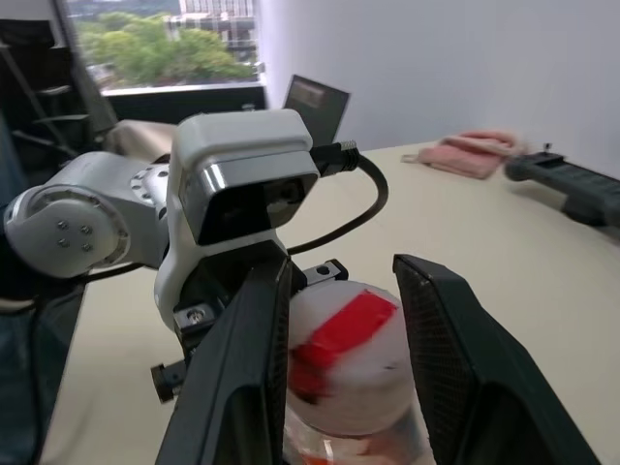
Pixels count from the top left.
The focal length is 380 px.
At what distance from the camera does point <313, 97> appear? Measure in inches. Approximately 43.2in.
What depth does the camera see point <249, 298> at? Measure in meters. Its depth is about 0.074m.
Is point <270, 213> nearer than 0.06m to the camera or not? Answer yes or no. no
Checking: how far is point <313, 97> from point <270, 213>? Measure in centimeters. My estimate is 102.7cm.
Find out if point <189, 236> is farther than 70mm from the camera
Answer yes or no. yes
